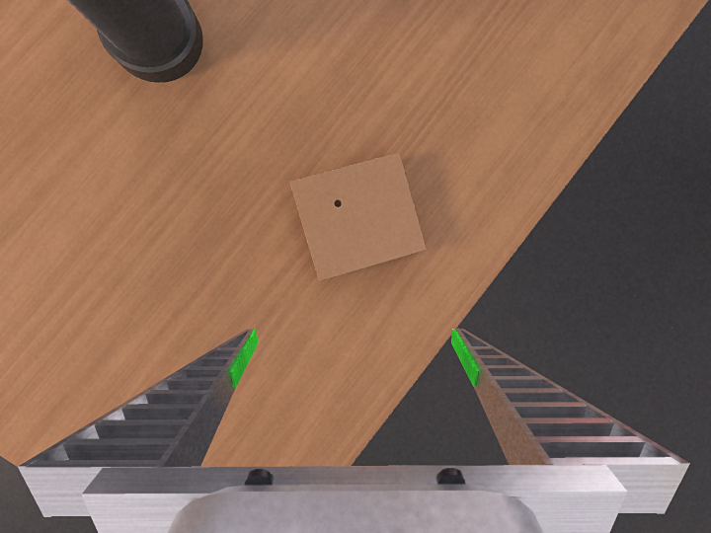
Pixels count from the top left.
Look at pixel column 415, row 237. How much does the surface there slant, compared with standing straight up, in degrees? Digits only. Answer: 90
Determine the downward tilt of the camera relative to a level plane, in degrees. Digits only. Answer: 84
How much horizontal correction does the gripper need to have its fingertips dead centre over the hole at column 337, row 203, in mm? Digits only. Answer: 85
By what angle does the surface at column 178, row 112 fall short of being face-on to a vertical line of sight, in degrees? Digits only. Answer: 0
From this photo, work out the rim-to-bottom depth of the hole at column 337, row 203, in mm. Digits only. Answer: 10
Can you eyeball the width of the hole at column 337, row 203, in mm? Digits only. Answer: 7
